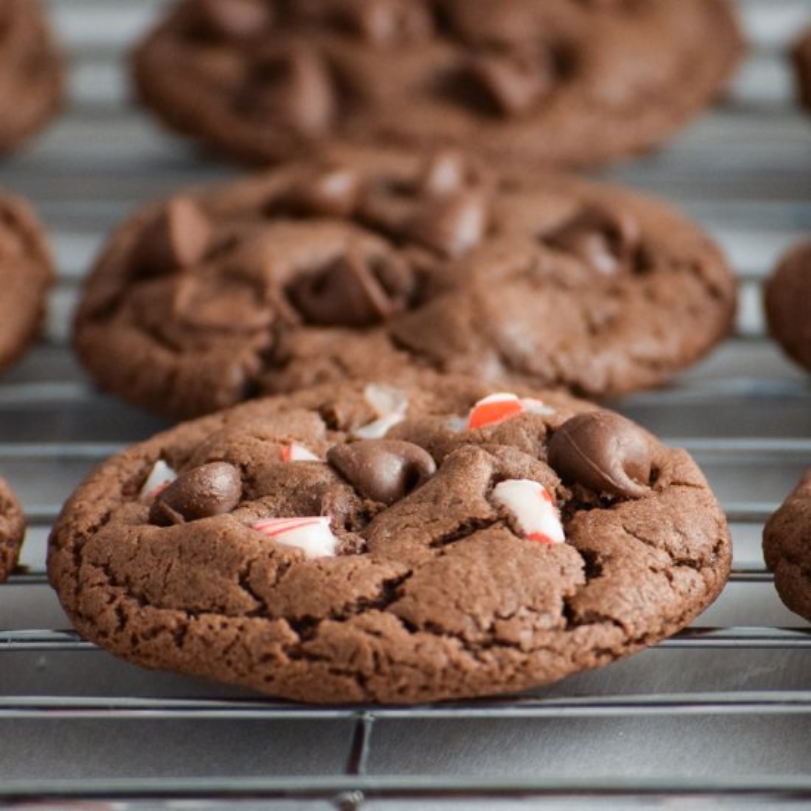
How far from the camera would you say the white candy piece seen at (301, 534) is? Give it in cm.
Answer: I'd estimate 21.6cm.
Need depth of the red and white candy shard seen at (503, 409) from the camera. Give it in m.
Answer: 0.235m or so.
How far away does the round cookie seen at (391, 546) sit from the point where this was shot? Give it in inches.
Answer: 8.5in, roughly.
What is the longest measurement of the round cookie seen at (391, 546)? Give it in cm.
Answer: Estimated 7.2cm.
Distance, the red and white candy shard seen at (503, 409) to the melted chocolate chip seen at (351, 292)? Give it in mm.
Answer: Looks like 36mm.
